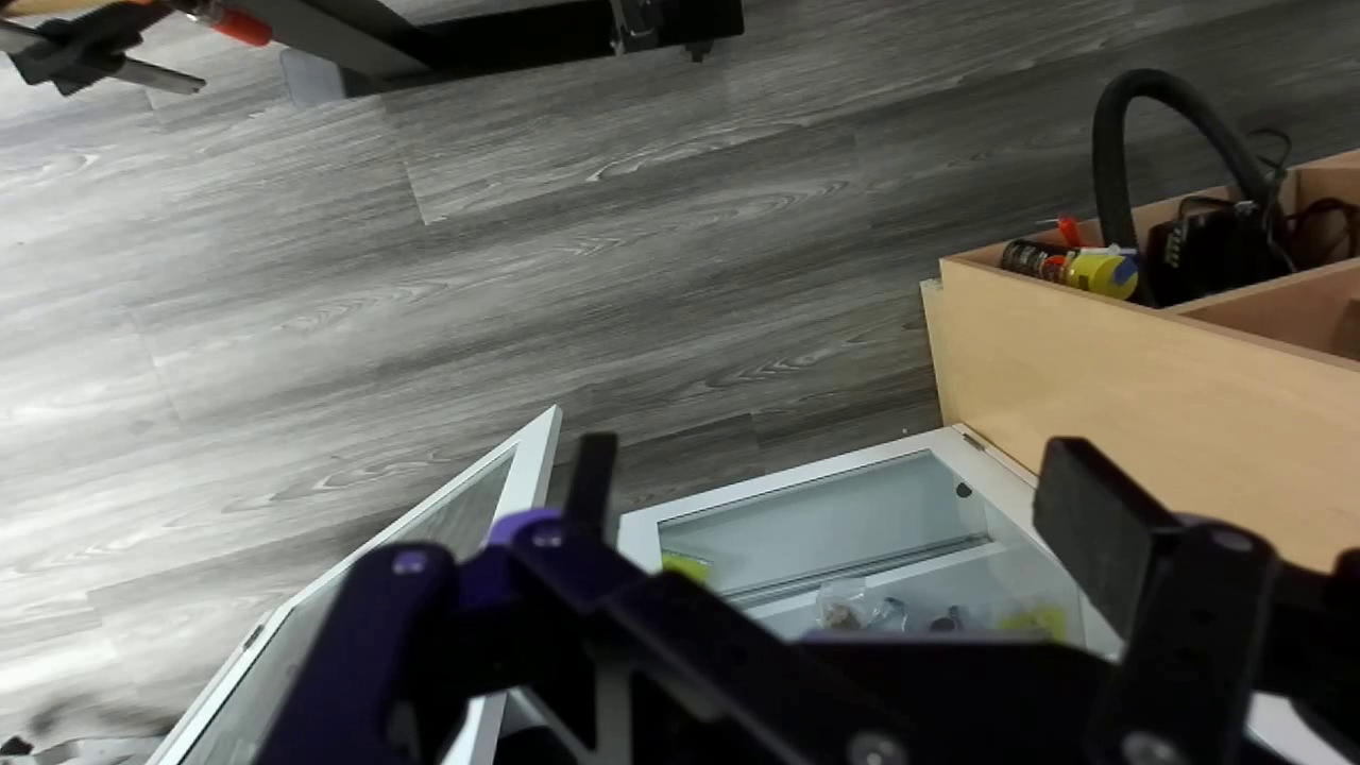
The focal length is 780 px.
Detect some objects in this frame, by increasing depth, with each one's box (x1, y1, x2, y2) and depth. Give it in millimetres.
- wooden box: [931, 152, 1360, 570]; 689 mm
- yellow-green object: [1066, 249, 1139, 300]; 1027 mm
- clear plastic bag: [816, 578, 872, 630]; 1031 mm
- clear plastic bag: [867, 597, 907, 632]; 1031 mm
- yellow-green object: [998, 606, 1067, 642]; 1072 mm
- black vacuum hose: [1092, 69, 1275, 248]; 1085 mm
- white glass-door cabinet: [151, 407, 1343, 765]; 1355 mm

